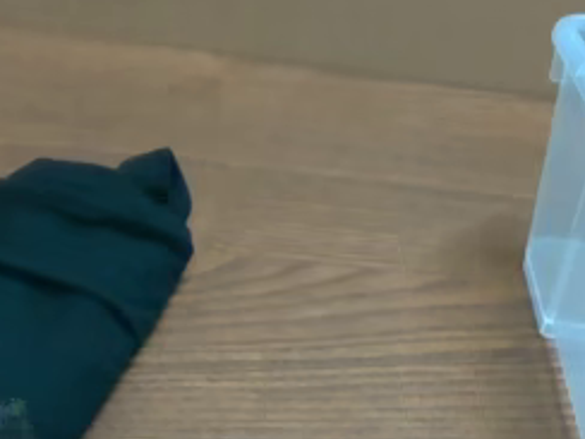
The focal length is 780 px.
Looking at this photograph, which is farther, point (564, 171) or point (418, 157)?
point (418, 157)

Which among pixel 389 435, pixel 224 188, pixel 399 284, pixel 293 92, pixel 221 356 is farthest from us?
pixel 293 92

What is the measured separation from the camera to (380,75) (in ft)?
2.024

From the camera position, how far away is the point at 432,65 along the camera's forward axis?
2.021 ft

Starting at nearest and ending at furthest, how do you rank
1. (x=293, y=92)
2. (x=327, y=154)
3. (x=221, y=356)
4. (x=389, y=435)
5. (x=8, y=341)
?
(x=8, y=341) < (x=389, y=435) < (x=221, y=356) < (x=327, y=154) < (x=293, y=92)

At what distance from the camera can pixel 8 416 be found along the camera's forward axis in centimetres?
9.8

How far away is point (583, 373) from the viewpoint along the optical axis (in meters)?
0.328

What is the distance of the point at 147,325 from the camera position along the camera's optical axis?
340 millimetres

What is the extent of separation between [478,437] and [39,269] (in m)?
0.188

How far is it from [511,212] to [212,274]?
191mm

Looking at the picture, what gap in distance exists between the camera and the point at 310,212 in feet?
1.459

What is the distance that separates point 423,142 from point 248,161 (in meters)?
0.126

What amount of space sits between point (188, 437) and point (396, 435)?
3.22 inches

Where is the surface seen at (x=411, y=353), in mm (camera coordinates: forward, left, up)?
(359, -56, -61)

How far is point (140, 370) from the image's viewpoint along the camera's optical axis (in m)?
0.336

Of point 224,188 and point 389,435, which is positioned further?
point 224,188

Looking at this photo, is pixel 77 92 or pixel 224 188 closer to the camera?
pixel 224 188

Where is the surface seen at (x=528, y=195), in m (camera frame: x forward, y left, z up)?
(0.485, -0.152, 0.015)

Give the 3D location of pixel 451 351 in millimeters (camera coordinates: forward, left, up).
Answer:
(361, -75, -61)

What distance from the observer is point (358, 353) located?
0.356 metres

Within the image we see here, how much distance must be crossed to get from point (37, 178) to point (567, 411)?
0.255 m

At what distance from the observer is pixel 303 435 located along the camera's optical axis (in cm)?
31.5

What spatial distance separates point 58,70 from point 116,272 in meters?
0.270
